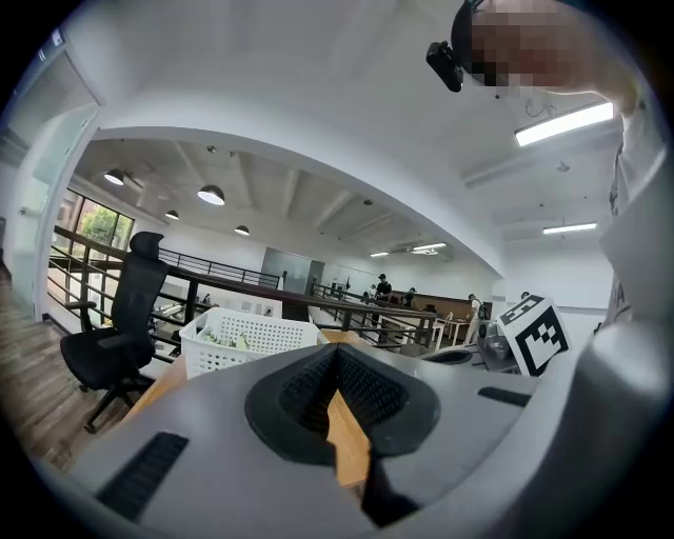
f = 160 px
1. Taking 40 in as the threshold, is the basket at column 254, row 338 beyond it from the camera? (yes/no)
no
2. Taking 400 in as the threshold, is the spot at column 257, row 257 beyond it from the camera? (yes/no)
no
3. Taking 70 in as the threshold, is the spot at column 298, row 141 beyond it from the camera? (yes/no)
no
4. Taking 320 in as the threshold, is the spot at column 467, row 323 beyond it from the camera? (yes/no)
no
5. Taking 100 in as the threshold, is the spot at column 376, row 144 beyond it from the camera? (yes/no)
no
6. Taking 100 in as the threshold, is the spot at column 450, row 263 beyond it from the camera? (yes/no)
yes
